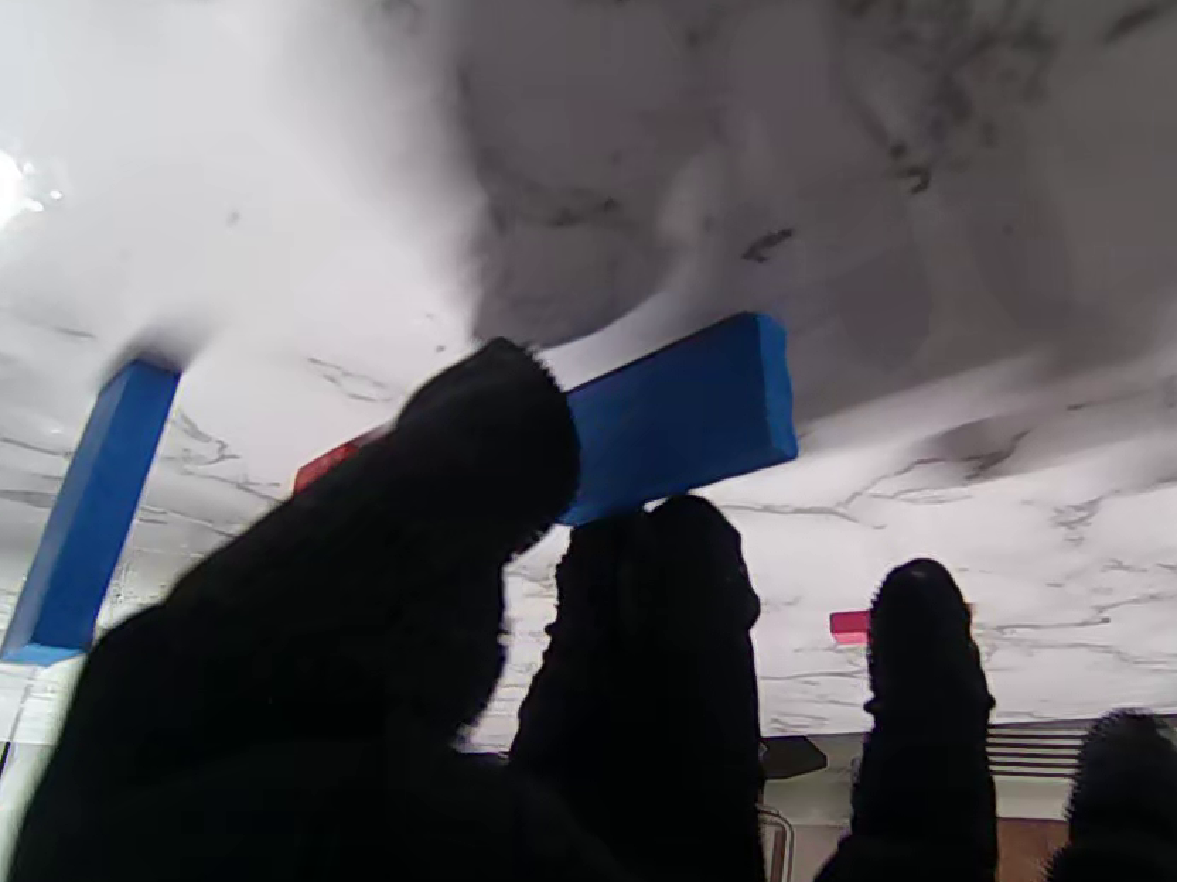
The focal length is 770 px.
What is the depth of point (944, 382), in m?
0.118
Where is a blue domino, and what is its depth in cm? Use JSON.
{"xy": [685, 426], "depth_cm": 11.0}
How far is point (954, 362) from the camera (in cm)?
11.3
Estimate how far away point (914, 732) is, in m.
0.135
